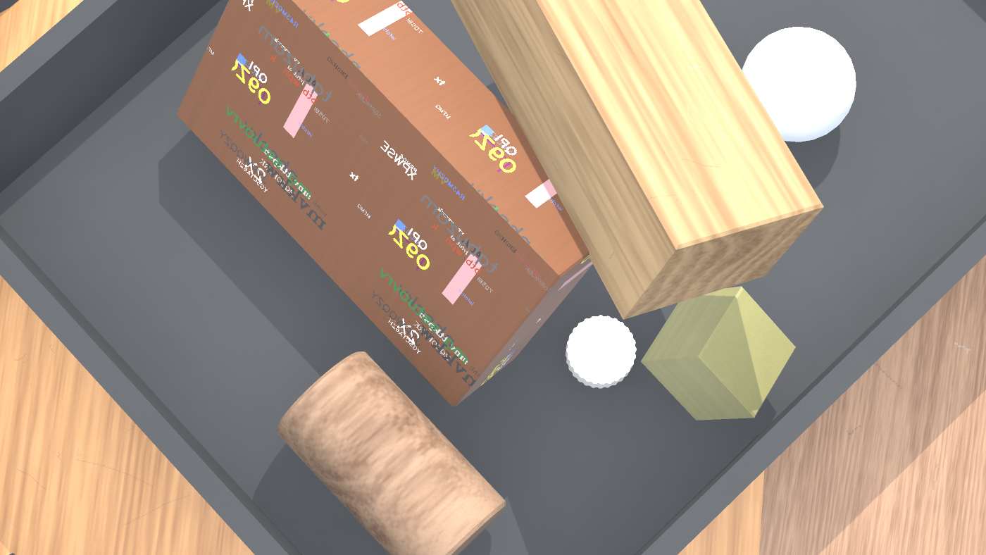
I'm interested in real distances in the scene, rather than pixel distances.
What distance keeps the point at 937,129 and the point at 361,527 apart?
0.285m

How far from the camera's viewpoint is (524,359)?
2.386ft

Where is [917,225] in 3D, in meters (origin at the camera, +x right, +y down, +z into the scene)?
(0.173, -0.021, 0.738)

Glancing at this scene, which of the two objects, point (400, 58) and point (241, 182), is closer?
point (400, 58)

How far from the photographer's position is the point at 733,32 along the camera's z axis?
753mm

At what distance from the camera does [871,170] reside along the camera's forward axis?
74.2cm

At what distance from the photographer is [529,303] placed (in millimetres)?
647

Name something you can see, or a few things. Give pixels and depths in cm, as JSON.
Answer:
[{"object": "cylinder", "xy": [388, 462], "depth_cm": 67.3}, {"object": "box", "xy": [391, 176], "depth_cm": 66.1}]

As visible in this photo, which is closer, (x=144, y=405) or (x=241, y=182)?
(x=144, y=405)

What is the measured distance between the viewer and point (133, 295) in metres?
0.732

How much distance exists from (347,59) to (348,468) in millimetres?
152

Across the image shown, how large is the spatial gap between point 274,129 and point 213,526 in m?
0.160

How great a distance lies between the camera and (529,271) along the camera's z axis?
0.640m

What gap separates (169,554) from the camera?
715 millimetres

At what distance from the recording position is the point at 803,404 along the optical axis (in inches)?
25.64

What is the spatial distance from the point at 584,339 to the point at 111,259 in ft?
0.637

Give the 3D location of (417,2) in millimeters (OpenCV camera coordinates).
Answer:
(-31, -115, 756)

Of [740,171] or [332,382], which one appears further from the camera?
[332,382]
